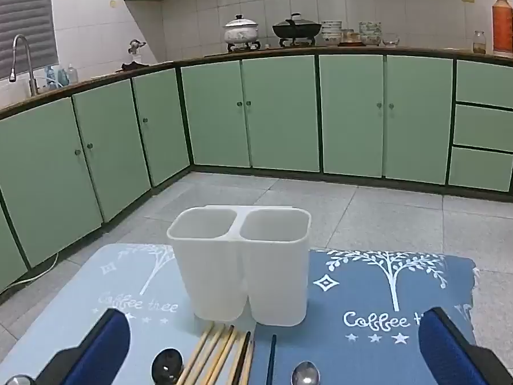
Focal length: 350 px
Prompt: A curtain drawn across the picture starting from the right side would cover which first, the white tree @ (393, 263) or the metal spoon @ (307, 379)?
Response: the white tree

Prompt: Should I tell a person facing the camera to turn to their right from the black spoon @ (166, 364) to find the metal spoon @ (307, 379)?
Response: no

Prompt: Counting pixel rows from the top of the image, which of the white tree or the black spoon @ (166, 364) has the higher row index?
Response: the black spoon

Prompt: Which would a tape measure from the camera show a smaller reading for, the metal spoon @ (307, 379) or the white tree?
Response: the metal spoon

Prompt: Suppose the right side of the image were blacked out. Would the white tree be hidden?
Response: yes

